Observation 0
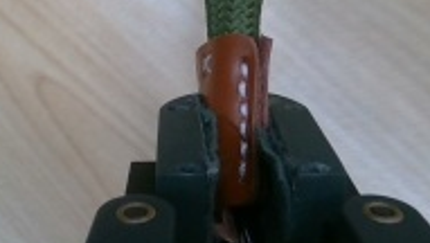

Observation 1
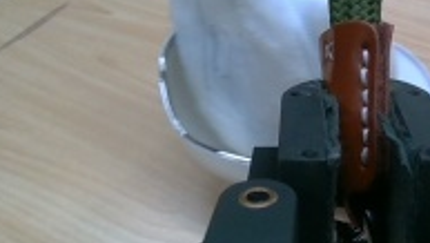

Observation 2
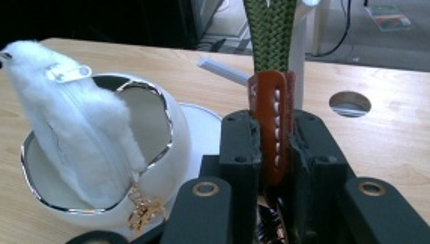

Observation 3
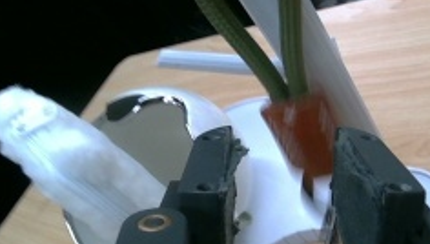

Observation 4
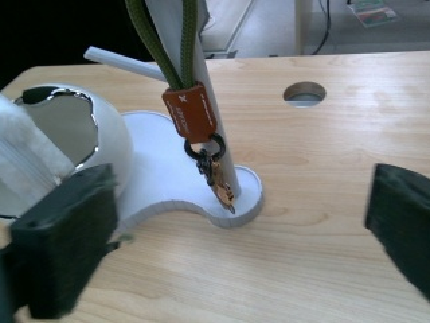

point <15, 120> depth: 17 centimetres
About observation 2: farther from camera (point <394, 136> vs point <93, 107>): Point <394, 136>
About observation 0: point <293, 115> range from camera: 10 centimetres
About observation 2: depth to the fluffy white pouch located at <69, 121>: 20 centimetres
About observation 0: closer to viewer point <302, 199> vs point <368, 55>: Point <302, 199>
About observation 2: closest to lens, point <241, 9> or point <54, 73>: Point <54, 73>
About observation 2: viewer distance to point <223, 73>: 20 centimetres
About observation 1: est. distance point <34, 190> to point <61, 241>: 5 centimetres
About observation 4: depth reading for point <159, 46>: 14 centimetres
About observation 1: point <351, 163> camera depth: 9 centimetres
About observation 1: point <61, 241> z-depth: 32 centimetres
